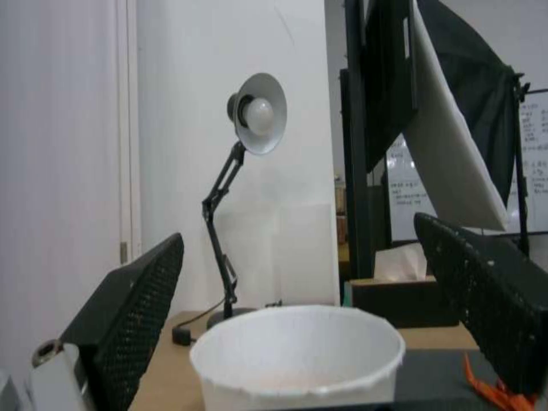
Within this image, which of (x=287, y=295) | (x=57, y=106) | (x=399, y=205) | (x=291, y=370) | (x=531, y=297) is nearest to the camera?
(x=531, y=297)

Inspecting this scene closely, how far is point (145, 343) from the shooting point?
8.2 cm

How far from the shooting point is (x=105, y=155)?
2.432ft

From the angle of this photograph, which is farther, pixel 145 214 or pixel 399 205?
pixel 399 205

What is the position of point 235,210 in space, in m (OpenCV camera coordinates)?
(-0.120, 0.012, 0.880)

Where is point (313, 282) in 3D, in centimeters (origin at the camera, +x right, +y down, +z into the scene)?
(11.2, 16.5, 80.3)

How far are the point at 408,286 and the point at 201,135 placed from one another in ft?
2.196

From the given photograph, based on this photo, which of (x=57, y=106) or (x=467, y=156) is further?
(x=467, y=156)

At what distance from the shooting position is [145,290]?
0.268ft

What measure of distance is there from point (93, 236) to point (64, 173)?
13.3 cm

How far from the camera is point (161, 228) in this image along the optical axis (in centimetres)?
92.0

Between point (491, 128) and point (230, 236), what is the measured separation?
3.254 feet

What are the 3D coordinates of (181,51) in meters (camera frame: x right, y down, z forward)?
(-0.298, -0.374, 0.904)

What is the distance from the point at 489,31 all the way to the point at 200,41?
9.022ft

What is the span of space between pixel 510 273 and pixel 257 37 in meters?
0.894

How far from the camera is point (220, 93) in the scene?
883 mm

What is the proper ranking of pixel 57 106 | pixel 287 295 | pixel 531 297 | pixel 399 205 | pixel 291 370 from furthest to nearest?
pixel 399 205
pixel 287 295
pixel 57 106
pixel 291 370
pixel 531 297

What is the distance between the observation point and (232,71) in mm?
877

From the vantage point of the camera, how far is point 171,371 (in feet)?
1.494

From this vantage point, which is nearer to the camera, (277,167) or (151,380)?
(151,380)

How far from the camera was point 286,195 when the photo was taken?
85.3 cm

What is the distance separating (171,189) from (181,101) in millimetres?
217

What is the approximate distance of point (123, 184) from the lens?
783 mm
